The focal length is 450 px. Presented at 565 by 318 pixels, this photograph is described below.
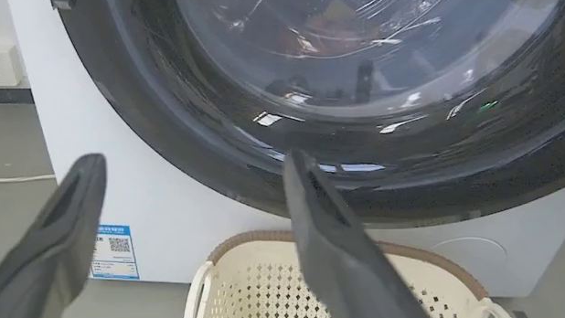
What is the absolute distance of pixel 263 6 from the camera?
1.380 ft

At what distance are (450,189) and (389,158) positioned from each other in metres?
0.06

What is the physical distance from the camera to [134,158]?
487mm

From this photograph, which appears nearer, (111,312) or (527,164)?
(527,164)

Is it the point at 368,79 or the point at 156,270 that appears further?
the point at 156,270

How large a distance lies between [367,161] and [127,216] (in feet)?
0.98

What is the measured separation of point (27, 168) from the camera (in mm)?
849

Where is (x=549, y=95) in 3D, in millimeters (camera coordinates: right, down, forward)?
(222, -54, 414)

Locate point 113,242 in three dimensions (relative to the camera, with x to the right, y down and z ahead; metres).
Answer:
(-0.223, 0.113, 0.568)

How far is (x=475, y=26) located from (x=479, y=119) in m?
0.08

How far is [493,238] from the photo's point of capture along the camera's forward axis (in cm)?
58.3

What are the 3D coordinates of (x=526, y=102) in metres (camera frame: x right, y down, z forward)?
(0.206, -0.049, 0.419)

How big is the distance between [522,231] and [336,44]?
0.33m

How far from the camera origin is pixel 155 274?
0.61 m

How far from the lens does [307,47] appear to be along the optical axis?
0.44 meters

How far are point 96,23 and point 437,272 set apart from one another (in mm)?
449

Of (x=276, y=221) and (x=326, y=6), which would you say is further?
(x=276, y=221)

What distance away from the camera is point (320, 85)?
45.3 centimetres

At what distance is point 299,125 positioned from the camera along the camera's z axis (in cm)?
44.4

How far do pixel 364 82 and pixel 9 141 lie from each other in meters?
0.84

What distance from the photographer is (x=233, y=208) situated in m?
0.54
